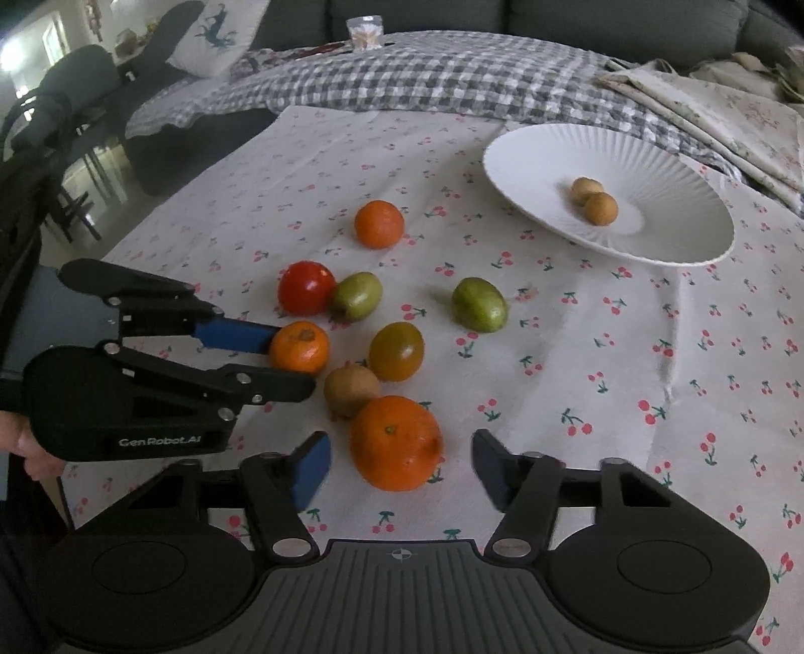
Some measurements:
To pick up the larger smooth orange at (395, 441), how wide is it across in centimeters? Answer in JSON.
Answer:
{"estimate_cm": 4.0}
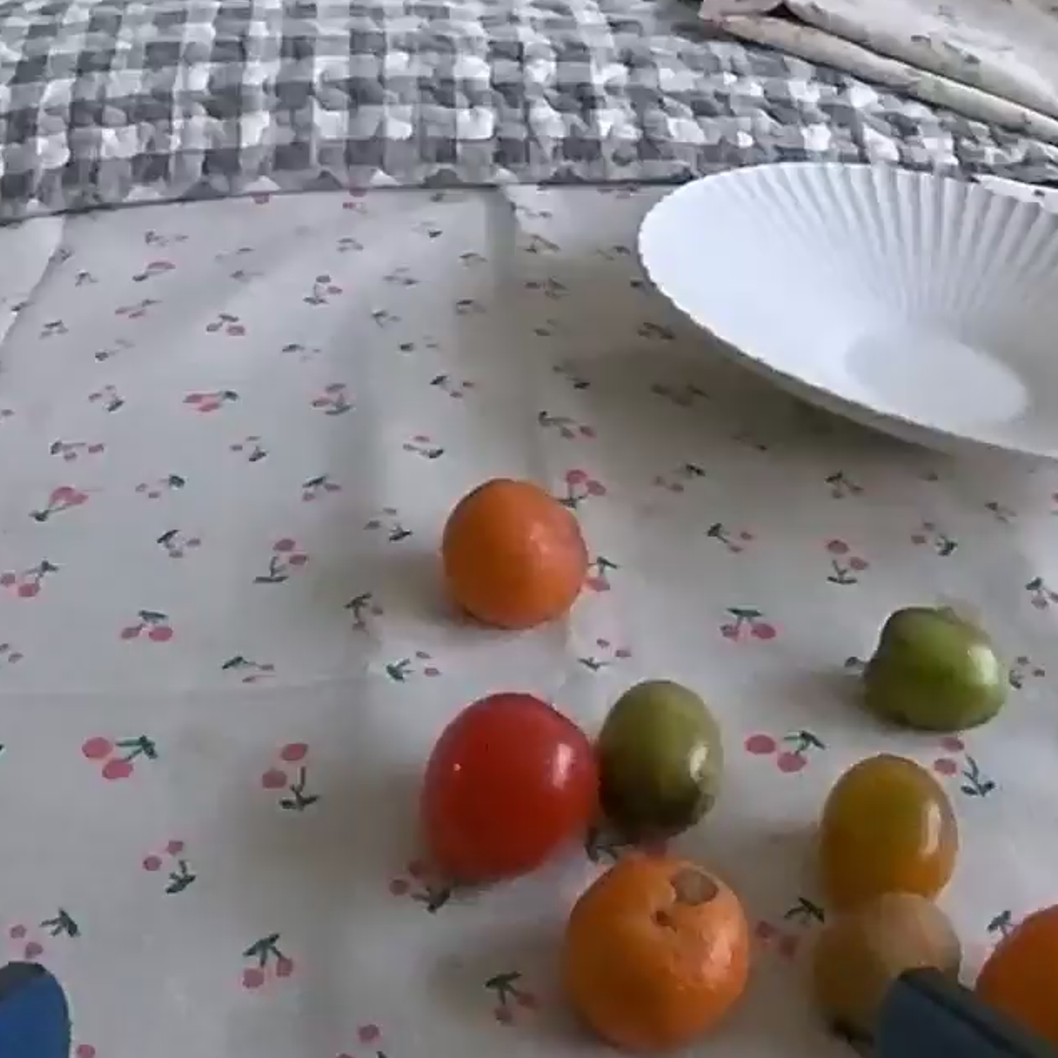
To pick up the red tomato, how wide is it across in centimeters? Answer in JSON.
Answer:
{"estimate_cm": 3.4}
